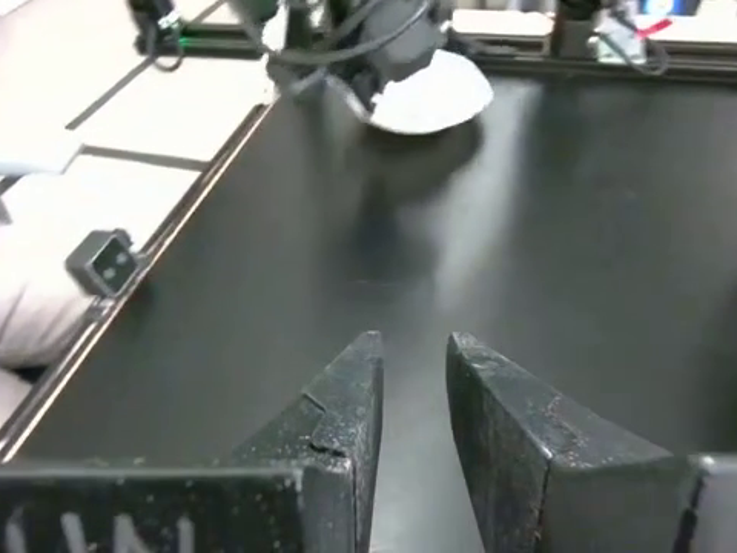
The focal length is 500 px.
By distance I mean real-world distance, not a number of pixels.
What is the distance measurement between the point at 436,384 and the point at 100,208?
7.237ft

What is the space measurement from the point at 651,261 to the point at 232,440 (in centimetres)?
37.9

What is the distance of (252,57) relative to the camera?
84.0cm

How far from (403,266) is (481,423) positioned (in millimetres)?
387

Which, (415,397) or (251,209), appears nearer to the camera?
(415,397)

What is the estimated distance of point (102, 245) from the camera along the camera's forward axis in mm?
449

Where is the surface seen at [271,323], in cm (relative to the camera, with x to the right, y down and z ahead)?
(-8.5, 4.1, 43.9)

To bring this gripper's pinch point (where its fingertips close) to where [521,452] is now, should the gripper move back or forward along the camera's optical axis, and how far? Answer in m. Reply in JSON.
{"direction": "back", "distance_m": 0.043}

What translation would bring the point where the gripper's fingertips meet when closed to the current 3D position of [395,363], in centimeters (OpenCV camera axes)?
(0.9, 4.9, 28.6)

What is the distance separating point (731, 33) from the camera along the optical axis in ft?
2.160

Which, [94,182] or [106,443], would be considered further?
[94,182]

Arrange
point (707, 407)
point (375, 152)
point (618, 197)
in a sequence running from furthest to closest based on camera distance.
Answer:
point (375, 152)
point (618, 197)
point (707, 407)

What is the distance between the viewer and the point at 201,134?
248.6cm

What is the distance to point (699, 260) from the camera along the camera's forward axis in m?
0.430

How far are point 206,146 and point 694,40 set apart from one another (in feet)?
7.059

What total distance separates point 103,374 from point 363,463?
420mm

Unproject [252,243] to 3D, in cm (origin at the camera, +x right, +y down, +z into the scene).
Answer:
(-11.8, -3.4, 51.5)

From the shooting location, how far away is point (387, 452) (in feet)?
1.139

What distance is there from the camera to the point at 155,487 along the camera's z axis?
35mm

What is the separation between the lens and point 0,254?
2.128 feet

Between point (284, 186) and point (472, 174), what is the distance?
8.25 inches

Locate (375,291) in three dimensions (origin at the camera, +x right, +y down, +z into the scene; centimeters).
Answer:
(0.6, 1.3, 44.9)

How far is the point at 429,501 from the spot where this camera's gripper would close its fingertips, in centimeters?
24.9

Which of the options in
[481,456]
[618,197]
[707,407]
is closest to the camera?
[481,456]

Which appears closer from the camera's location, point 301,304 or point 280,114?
point 301,304

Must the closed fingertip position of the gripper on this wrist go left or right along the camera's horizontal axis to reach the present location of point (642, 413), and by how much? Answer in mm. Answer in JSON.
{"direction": "right", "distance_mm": 178}

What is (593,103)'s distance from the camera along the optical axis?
0.608 meters
